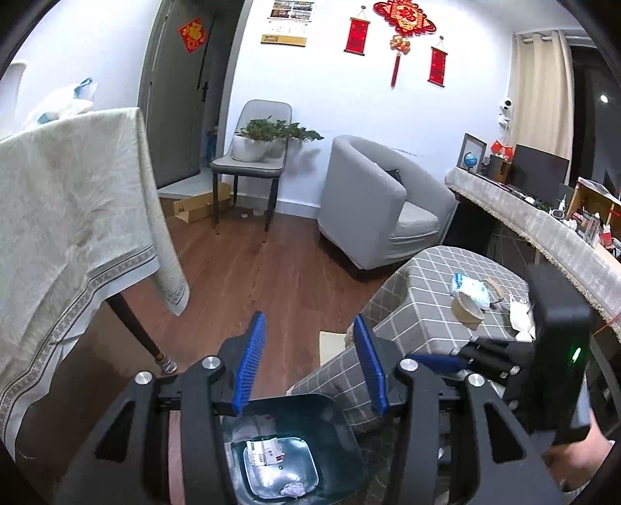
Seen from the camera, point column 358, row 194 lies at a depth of 1.077 m.
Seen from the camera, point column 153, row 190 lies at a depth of 0.344 m.
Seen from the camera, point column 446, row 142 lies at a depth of 1.445 m.
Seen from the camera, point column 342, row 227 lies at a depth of 1.212 m.
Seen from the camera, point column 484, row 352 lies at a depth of 0.152 m.
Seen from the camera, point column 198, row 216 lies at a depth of 1.466 m.
